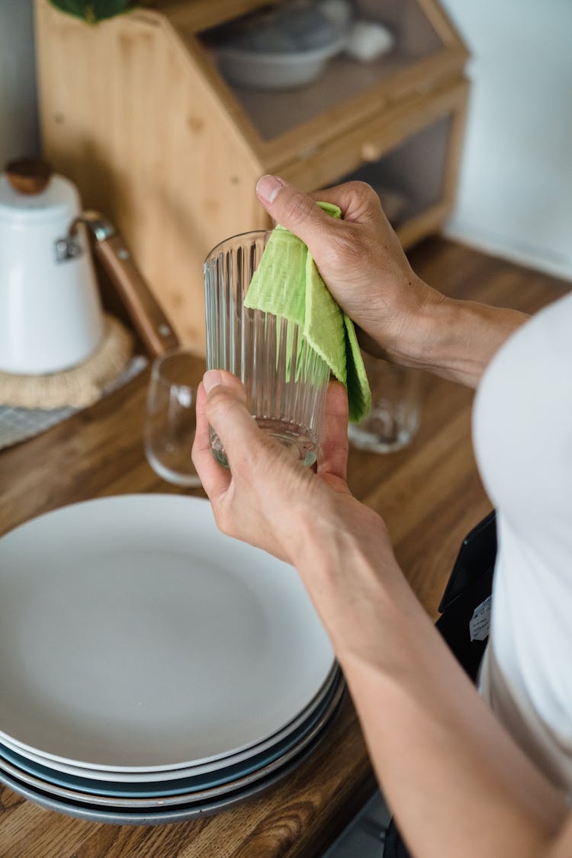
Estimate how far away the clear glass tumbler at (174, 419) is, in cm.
95.5
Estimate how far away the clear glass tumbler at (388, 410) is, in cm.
104.5
